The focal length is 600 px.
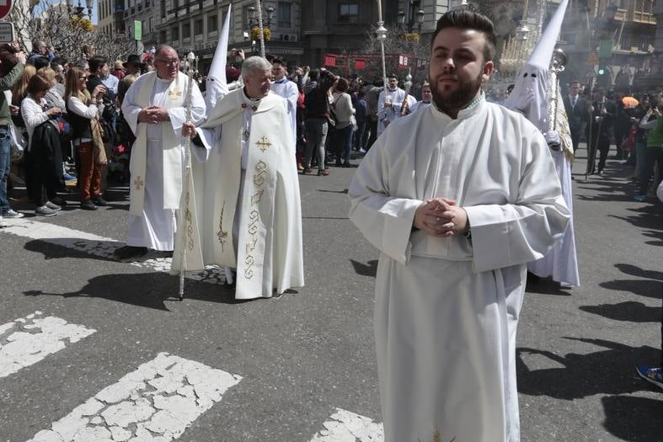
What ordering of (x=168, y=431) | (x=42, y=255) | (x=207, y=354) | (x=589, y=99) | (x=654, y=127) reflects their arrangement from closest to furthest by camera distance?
(x=168, y=431) < (x=207, y=354) < (x=42, y=255) < (x=654, y=127) < (x=589, y=99)

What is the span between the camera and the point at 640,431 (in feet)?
11.3

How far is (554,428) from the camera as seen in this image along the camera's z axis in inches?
133

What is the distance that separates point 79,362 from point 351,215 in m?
2.22

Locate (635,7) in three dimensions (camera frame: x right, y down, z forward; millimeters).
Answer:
(25949, -18666, 56052)

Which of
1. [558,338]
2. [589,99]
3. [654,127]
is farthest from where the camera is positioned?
[589,99]

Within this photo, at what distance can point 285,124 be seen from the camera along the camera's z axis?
5073 mm

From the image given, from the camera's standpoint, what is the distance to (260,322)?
14.5ft

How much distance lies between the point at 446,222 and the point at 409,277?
0.29 metres

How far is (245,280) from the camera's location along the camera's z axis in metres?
4.84

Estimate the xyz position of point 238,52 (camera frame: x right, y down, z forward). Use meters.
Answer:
(-2.13, -3.85, 13.37)

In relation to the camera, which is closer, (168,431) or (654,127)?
(168,431)

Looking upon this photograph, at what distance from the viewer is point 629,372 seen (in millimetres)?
4168

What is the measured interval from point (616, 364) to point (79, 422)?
3.38 meters

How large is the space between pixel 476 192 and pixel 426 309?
45 cm

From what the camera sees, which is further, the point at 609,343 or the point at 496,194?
the point at 609,343

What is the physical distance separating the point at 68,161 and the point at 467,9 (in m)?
9.66

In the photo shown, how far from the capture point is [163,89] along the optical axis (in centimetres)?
586

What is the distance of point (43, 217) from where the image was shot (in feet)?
23.4

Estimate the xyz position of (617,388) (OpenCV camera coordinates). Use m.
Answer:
(1.67, 0.99, 3.92)

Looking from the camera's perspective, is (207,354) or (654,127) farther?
(654,127)

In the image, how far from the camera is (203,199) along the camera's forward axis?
5.30 meters

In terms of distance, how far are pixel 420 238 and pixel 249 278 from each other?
9.32 feet
